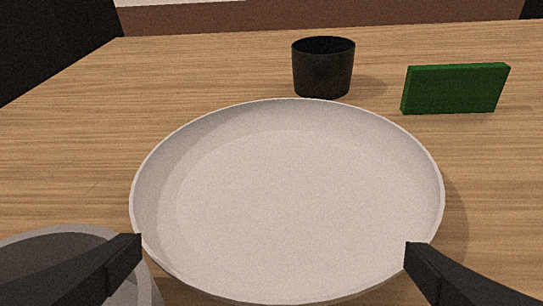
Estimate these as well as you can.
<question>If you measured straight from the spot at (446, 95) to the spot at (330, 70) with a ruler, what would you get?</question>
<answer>roughly 106 mm</answer>
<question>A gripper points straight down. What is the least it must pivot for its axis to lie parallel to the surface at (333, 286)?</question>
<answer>roughly 60°</answer>
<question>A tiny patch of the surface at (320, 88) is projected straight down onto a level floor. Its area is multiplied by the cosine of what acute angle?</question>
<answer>roughly 86°</answer>
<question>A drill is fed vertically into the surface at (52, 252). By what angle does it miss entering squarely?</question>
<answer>roughly 90°</answer>
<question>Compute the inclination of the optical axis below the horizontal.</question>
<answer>roughly 35°</answer>
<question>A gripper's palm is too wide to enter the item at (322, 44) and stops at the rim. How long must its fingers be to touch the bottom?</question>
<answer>roughly 44 mm</answer>
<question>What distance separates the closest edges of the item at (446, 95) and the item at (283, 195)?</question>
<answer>roughly 52 mm</answer>
